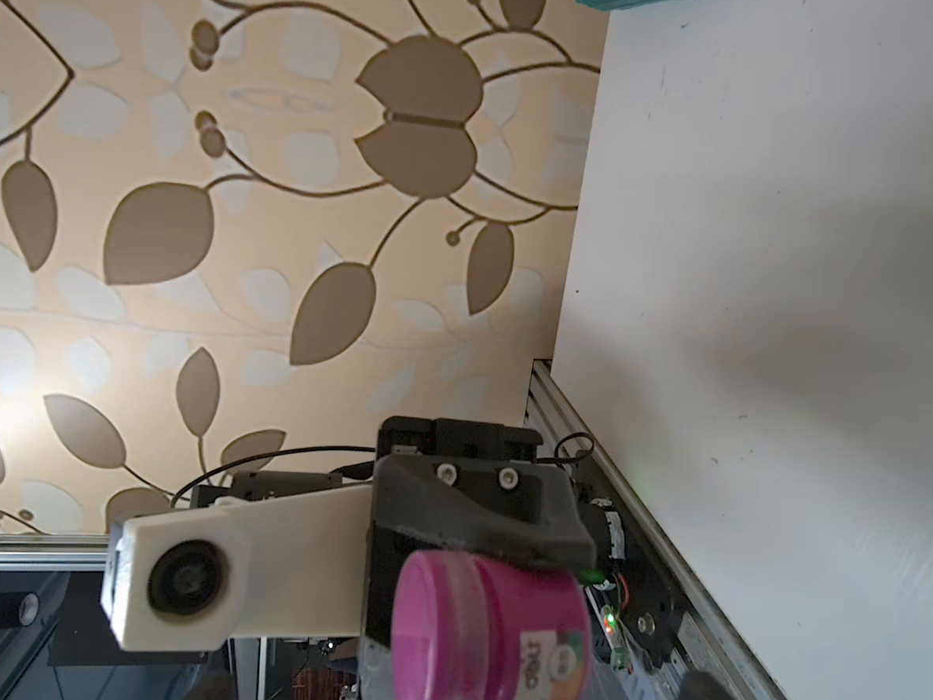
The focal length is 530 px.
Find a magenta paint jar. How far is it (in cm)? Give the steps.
Pixel: (491, 624)
Edge pixels: (391, 640), (585, 649)
Size in the image = sqrt((585 - 391)^2 + (649 - 640)^2) = 194 px
Real size: about 4.0 cm
Distance = focal length * real size / size in the image = 530 * 4.0 / 194 = 10.9 cm
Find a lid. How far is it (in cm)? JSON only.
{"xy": [438, 634], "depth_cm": 9.9}
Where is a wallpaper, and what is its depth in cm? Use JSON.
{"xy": [124, 214], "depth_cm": 59.4}
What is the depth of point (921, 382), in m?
0.197
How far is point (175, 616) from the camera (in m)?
0.147
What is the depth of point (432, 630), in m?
0.101
